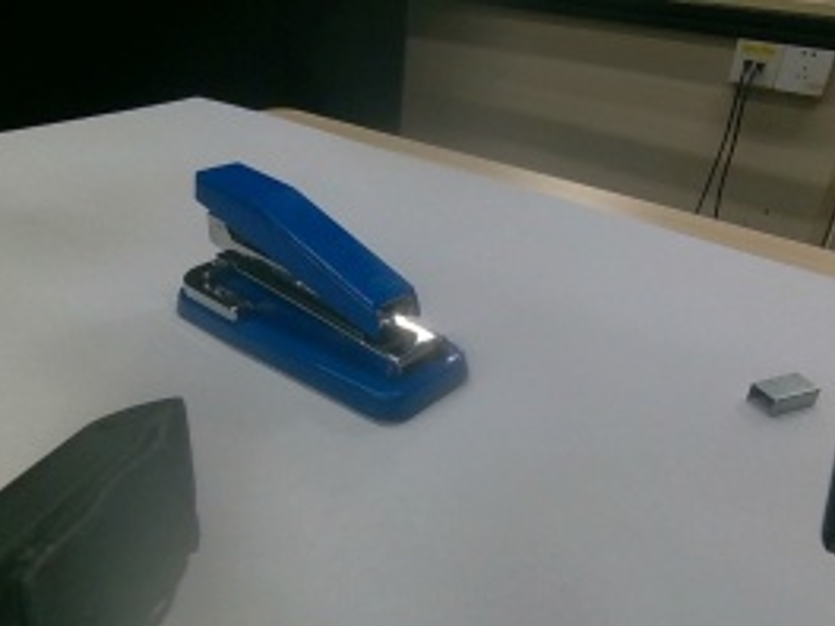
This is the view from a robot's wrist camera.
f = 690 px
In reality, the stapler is 2.2 in wide.
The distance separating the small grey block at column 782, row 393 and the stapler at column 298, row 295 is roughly 7.5 in.
